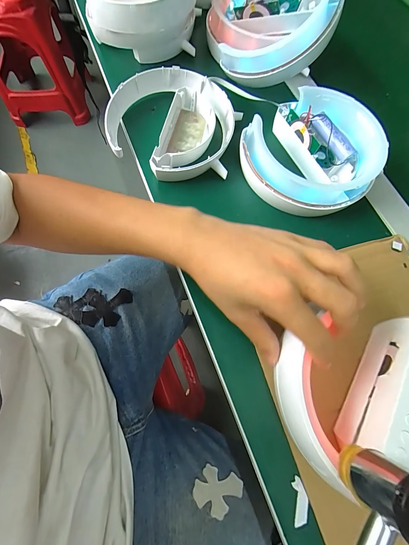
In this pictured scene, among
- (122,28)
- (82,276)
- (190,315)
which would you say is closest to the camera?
(122,28)

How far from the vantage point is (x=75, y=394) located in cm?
29.4

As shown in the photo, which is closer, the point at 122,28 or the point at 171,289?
the point at 122,28

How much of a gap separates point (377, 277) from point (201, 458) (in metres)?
0.344

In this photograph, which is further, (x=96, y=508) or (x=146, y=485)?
(x=146, y=485)

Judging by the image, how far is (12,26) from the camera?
0.805 m

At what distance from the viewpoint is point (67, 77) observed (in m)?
1.023

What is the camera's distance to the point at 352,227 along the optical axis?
325 mm

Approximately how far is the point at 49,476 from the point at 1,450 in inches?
2.34

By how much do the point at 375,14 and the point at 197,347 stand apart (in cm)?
91.9

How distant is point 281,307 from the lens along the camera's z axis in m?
0.189

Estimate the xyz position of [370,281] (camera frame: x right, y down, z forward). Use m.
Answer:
(0.176, 0.008, 0.295)

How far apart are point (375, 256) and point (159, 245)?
0.796ft

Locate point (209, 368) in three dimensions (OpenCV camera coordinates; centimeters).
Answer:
(1.1, 31.9, 92.0)

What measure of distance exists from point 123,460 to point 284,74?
1.675 ft

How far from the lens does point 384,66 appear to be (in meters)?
0.517

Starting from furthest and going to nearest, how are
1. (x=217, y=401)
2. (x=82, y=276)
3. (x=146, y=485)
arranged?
(x=217, y=401)
(x=82, y=276)
(x=146, y=485)

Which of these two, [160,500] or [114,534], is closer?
[114,534]

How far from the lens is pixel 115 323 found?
0.374m

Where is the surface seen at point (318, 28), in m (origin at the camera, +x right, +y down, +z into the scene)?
(0.130, -0.278, 0.284)

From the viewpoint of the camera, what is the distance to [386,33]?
1.517ft

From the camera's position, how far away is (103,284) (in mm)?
398

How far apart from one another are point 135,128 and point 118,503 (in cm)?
44.4
